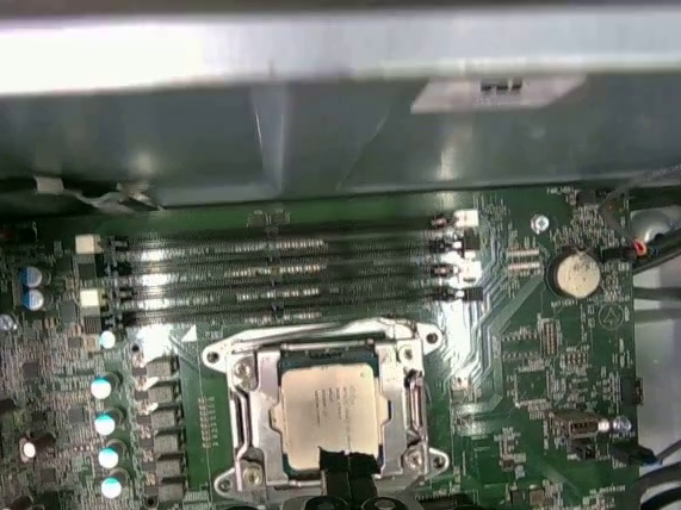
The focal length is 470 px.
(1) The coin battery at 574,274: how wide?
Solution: 2.5 cm
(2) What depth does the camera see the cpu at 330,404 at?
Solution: 20.0 cm
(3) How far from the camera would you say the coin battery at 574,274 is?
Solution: 20.8 cm
